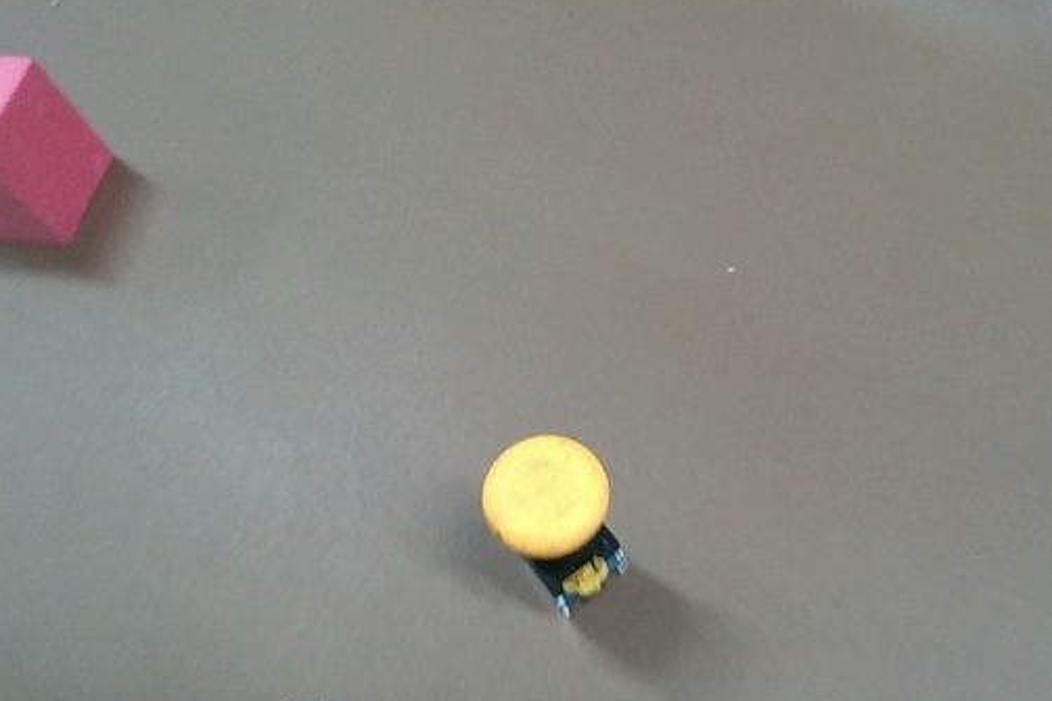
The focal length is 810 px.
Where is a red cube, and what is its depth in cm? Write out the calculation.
Position in the image: (19, 149)
Edge pixels: (30, 59), (30, 243)
Apparent size = 243 - 59 = 184 px
Actual size ≈ 8.1 cm
Depth = focal length * actual size / apparent size = 810 * 8.1 / 184 = 35.7 cm
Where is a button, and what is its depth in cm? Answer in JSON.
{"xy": [549, 496], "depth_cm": 23.9}
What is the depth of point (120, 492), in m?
0.330
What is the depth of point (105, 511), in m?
0.326
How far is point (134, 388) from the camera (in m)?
0.350
